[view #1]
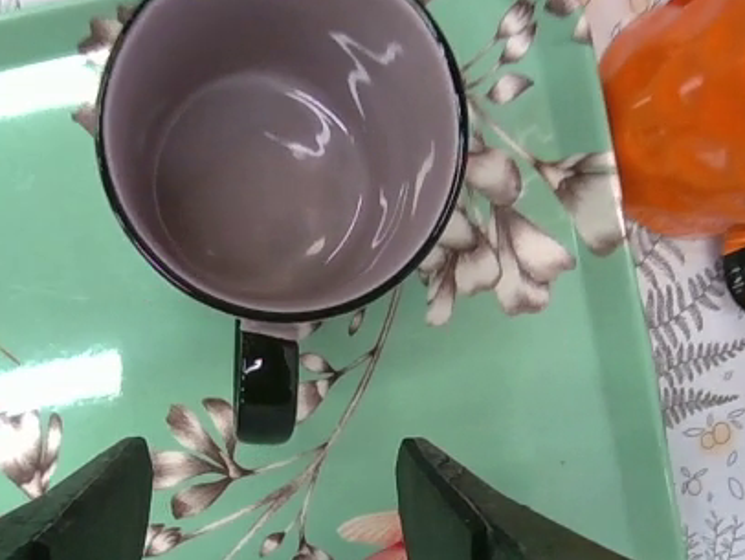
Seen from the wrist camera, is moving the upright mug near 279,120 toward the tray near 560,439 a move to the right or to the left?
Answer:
right
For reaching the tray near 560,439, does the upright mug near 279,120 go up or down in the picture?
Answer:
down
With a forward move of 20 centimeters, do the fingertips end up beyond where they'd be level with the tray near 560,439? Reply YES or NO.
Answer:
YES
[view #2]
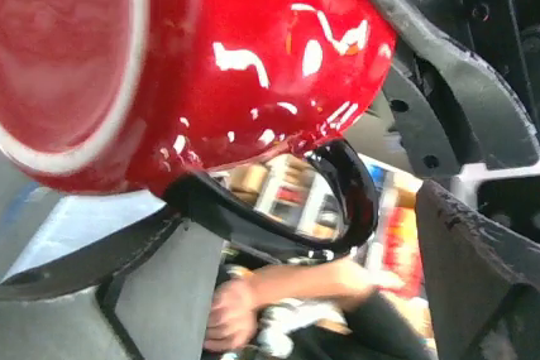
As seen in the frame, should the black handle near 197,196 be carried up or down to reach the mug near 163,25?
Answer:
up
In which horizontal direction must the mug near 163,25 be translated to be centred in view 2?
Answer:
right
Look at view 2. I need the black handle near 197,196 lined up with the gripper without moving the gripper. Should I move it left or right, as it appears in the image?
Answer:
right
